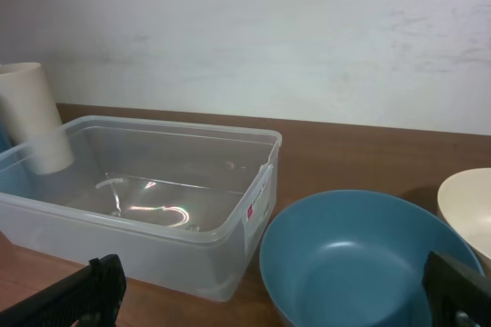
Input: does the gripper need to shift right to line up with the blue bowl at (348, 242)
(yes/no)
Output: yes
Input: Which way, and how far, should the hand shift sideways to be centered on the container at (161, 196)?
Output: Relative to the jaws, the side-to-side position of the container at (161, 196) is 15.3 centimetres to the left.
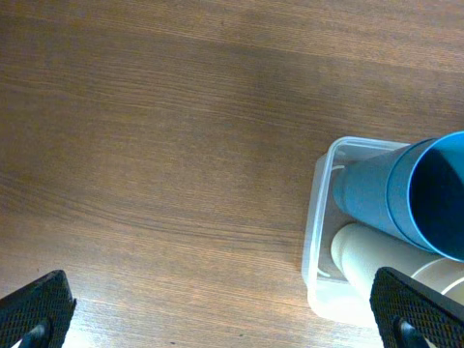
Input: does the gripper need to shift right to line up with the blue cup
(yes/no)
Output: yes
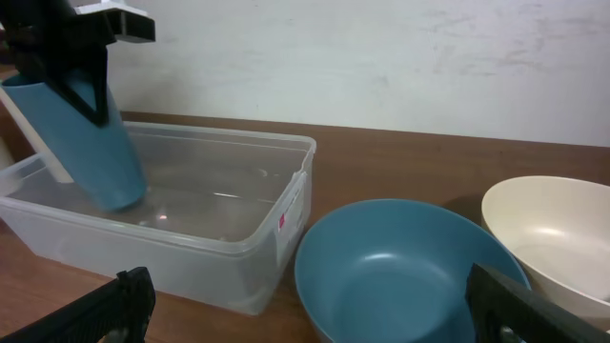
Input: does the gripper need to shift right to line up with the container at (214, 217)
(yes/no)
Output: no
